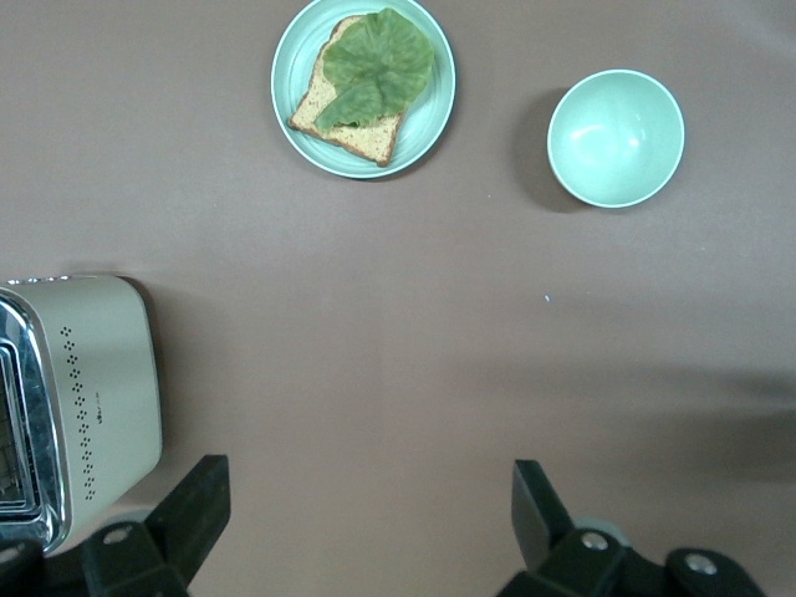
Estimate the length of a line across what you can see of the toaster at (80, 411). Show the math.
Physical span ≈ 24.4 cm
Endpoints: (80, 276), (80, 526)
Span in pixels = 526 - 276 = 250 px
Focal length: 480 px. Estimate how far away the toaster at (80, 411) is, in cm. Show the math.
Depth = focal length · physical span / span in pixels = 480 · 24.4 / 250 = 46.8 cm
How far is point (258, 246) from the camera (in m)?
0.561
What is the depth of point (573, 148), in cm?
51.6
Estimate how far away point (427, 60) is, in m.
0.499
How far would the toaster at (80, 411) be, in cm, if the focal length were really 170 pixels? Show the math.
Depth = focal length · physical span / span in pixels = 170 · 24.4 / 250 = 16.6 cm
